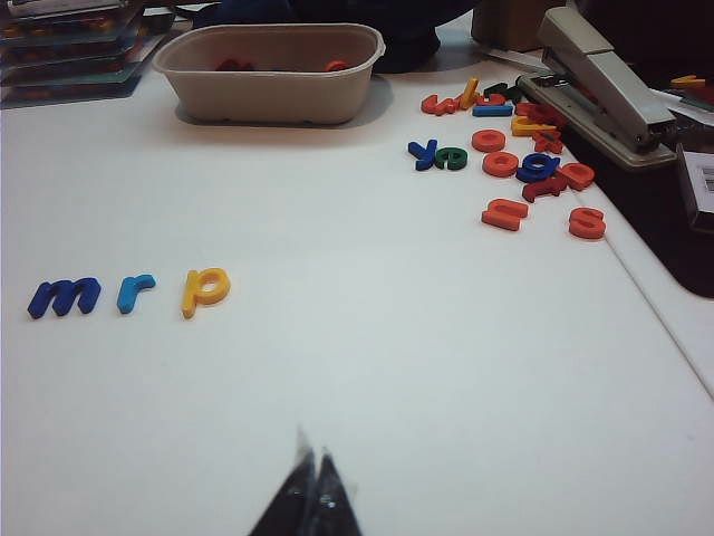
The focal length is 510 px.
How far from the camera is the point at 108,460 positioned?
8.28 inches

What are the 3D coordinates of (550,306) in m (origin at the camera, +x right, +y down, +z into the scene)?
(0.096, 0.021, 0.260)

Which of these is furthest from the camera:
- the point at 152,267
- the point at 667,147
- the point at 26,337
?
the point at 667,147

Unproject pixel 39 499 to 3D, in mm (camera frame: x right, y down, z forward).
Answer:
(-128, 92, 199)

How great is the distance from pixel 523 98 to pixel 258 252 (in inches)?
10.84

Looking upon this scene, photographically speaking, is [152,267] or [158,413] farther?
[152,267]

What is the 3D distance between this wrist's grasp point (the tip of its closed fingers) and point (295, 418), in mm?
129

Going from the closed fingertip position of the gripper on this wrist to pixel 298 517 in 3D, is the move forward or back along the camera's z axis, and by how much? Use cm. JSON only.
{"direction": "back", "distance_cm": 1.8}

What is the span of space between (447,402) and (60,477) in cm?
16.2

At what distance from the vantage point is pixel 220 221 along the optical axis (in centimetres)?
33.0

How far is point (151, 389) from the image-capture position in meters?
0.24

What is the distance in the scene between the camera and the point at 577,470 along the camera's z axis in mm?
197

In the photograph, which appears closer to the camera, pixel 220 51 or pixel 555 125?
pixel 555 125

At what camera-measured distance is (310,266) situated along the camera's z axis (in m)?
0.29

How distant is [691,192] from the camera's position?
301 millimetres

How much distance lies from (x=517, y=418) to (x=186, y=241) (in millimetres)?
216

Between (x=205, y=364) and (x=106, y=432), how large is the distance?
49mm

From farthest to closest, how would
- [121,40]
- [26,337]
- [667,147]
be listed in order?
[121,40], [667,147], [26,337]

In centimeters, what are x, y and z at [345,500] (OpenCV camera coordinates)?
(-0.7, 8.9, 19.3)

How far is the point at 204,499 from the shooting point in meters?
0.20

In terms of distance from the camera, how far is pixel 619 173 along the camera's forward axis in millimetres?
343

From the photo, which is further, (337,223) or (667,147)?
(667,147)

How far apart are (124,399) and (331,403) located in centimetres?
9.5

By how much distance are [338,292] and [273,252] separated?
53 mm

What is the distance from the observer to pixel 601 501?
18.8 cm

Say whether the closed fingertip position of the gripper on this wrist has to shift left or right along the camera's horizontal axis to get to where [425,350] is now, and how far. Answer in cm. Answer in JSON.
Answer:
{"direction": "right", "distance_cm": 3.9}

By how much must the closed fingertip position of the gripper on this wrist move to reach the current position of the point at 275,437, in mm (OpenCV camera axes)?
(-28, 35, 119)
